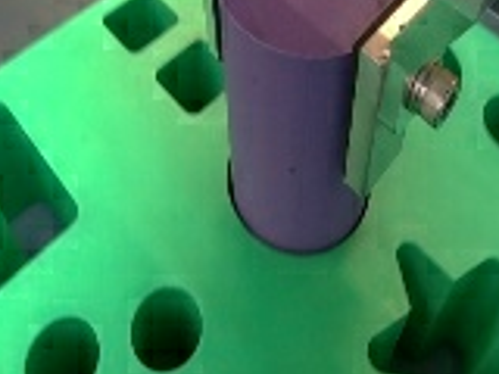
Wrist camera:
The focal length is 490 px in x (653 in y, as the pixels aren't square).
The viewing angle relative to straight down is 39 degrees.
